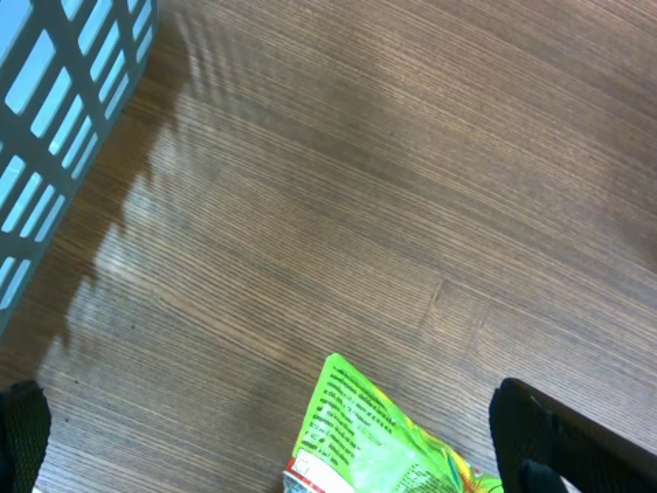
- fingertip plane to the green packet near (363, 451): 10.3 centimeters.
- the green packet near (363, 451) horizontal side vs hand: Right.
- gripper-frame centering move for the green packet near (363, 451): Right: 5.2 centimeters; down: 14.0 centimeters.
